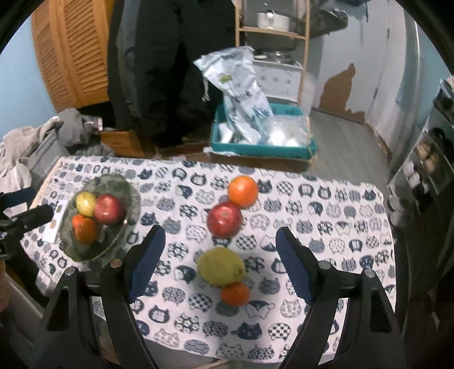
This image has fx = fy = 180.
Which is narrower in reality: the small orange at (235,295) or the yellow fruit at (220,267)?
The small orange.
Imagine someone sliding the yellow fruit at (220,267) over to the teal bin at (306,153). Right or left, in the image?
Right.
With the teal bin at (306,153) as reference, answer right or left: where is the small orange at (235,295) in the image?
Left.
